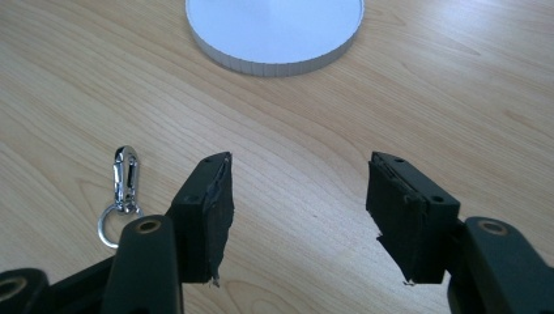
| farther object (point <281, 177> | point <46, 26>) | Point <46, 26>. |
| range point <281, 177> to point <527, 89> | 226 mm. |
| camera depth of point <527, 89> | 242 mm. |
